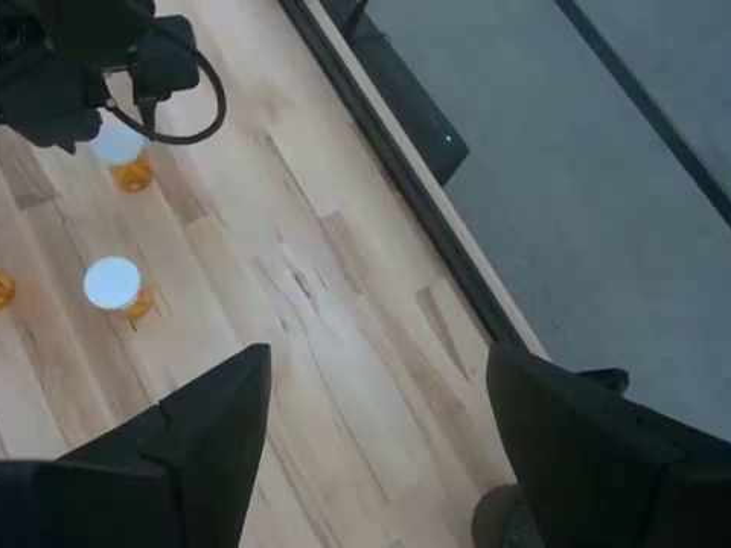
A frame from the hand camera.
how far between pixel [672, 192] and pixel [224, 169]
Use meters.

1.68 m

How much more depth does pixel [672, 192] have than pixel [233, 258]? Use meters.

1.22 m

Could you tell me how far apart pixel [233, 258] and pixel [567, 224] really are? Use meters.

1.35 m

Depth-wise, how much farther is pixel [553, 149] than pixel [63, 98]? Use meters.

1.37 m

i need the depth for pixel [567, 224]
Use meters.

1.60 m

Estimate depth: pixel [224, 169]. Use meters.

0.52 m

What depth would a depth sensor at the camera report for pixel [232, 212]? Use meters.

0.50 m

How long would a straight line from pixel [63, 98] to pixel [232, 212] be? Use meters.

0.22 m

